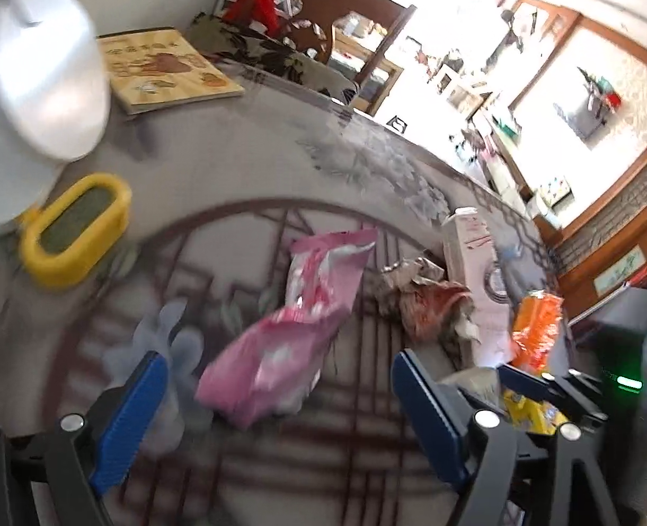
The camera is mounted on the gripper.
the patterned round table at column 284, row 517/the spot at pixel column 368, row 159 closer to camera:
The patterned round table at column 284, row 517.
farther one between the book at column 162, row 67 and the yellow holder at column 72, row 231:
The book.
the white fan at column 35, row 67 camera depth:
118 millimetres.
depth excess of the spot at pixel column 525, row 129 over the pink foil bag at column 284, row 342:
2794 millimetres.
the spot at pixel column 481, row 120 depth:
3209 millimetres.
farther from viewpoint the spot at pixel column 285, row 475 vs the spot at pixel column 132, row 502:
The spot at pixel column 285, row 475.
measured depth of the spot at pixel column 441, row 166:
508 millimetres.
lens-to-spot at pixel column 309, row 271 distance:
215 millimetres.
